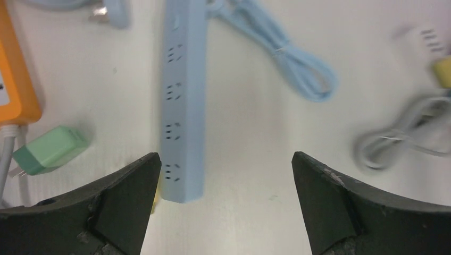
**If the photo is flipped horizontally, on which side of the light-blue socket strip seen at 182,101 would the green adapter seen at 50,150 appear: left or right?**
right

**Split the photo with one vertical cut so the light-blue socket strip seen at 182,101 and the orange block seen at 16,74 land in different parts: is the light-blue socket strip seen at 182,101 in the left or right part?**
right

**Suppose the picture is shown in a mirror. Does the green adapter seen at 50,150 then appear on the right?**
yes

